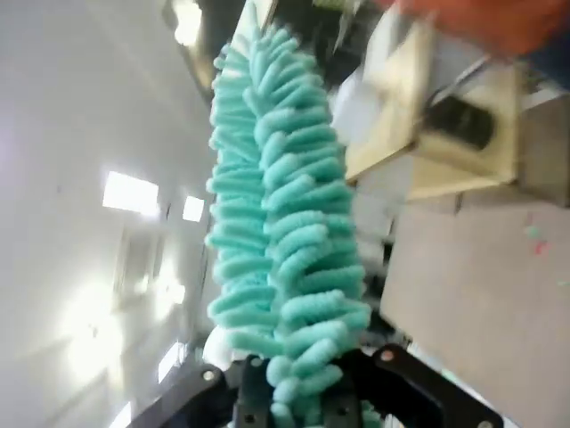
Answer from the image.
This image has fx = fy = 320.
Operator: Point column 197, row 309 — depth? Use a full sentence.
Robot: From where the picture was taken, point column 197, row 309 is about 498.6 cm away.
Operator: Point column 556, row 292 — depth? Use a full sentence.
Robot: From where the picture was taken, point column 556, row 292 is about 38.6 cm away.
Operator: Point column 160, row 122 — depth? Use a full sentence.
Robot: From where the picture was taken, point column 160, row 122 is about 286.4 cm away.
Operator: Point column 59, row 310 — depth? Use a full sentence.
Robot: From where the picture was taken, point column 59, row 310 is about 175.3 cm away.
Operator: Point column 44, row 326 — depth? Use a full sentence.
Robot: From where the picture was taken, point column 44, row 326 is about 158.2 cm away.
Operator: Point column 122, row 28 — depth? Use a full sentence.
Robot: From where the picture was taken, point column 122, row 28 is about 181.8 cm away.
